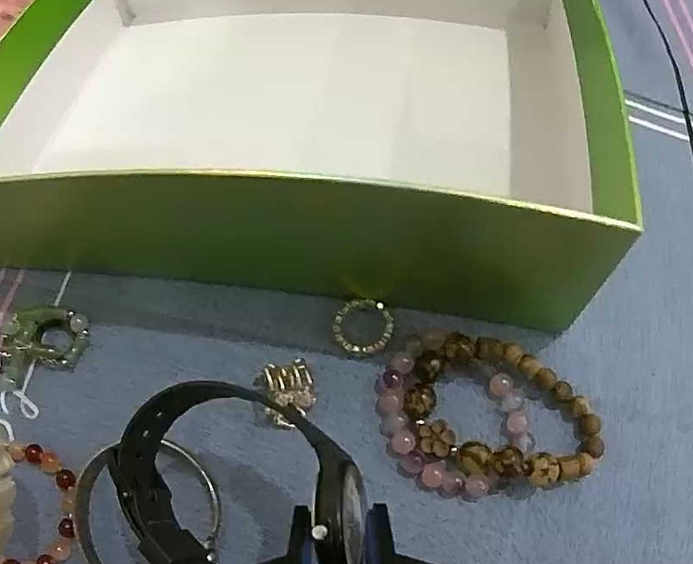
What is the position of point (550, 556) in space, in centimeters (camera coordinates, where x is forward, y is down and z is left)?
(15.4, 9.1, -7.2)

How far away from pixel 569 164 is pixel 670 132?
97mm

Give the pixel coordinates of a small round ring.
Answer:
[363, 328]

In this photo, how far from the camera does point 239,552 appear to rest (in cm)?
16.2

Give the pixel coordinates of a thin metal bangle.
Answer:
(118, 516)

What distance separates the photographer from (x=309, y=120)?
250 mm

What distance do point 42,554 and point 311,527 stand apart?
140 mm

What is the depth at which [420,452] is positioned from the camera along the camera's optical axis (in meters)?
0.173

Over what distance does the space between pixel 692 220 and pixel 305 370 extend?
196 mm

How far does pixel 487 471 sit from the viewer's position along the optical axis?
0.165m

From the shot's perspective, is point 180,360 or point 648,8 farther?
point 648,8

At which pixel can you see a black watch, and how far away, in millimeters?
(216, 482), 174 millimeters

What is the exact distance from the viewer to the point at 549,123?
23.9 centimetres

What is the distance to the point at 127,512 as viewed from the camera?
13.0 centimetres

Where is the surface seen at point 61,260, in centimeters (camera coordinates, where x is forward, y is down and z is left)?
(21.3, -1.5, 12.7)

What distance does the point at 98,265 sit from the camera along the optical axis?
21.2 cm

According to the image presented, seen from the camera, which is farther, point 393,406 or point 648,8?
point 648,8

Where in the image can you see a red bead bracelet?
(49, 508)

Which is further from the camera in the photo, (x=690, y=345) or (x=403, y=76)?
(x=403, y=76)

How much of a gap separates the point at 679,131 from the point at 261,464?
0.273m

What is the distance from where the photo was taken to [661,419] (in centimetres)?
17.3
